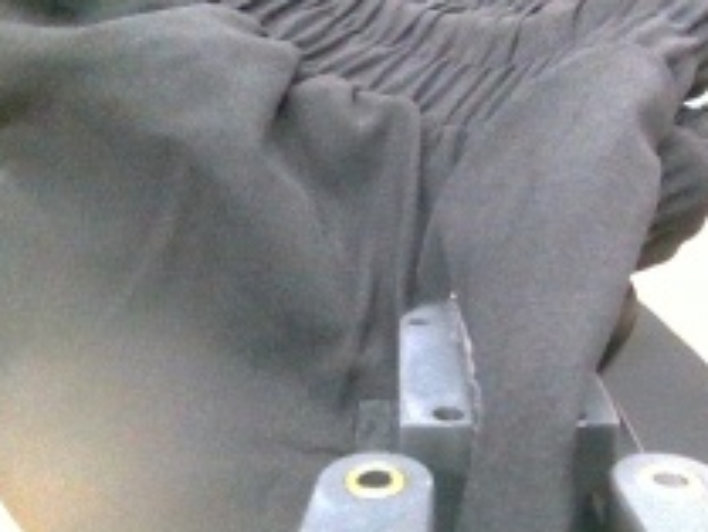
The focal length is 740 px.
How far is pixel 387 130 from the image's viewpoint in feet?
0.531

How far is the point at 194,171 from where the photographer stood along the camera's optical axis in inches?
5.91

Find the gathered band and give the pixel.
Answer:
[459,15]

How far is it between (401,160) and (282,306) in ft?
0.132

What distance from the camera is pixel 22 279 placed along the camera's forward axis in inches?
5.92

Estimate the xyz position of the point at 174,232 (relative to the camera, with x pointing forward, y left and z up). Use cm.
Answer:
(14.9, 3.5, 0.6)

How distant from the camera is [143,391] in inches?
5.32

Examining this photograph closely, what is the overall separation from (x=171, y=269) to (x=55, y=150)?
0.037 meters

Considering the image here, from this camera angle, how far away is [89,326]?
145 mm

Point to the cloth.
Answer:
(526, 354)

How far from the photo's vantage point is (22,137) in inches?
6.28

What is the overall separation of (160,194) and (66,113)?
0.026 meters

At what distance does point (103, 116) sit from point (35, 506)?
77 millimetres

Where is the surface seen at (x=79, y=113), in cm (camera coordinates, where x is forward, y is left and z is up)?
(15.7, 5.5, 3.1)

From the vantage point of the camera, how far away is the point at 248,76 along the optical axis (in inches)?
6.58

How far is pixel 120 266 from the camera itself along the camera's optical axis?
0.149 metres
